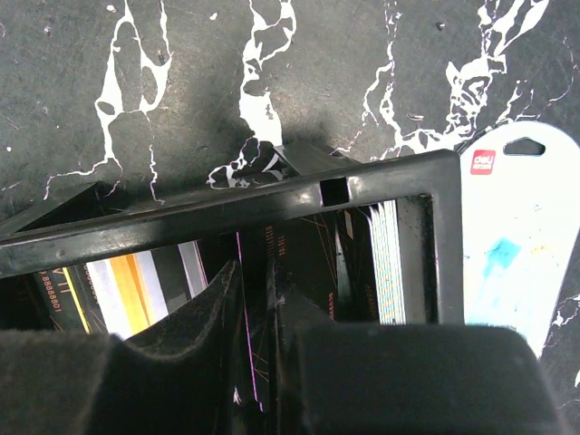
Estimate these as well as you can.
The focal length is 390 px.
What's the range from the camera to the point at (521, 202)? A rough figure will do. Reply in plain English.
Estimated at 0.20 meters.
Is the point at (201, 324) out past 0.066 meters from the camera?
yes
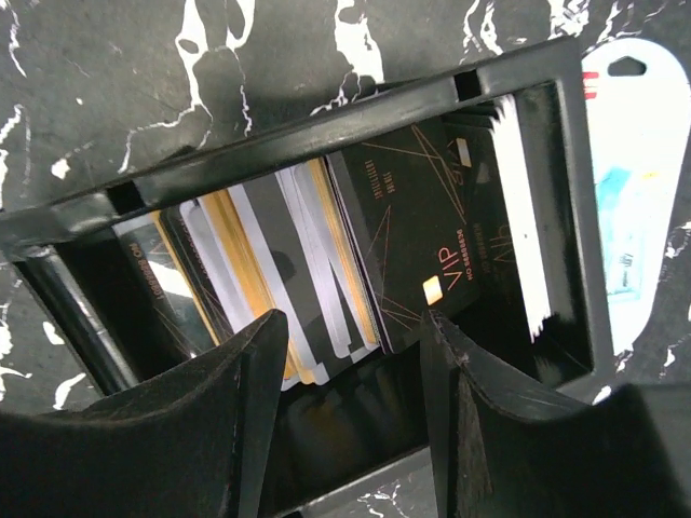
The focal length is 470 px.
What's the range from the camera to the point at (72, 291)? A rough figure will do. Reply in plain English.
Estimated at 0.16 meters.
Is the point at (253, 274) out past 0.13 meters from the camera?
yes
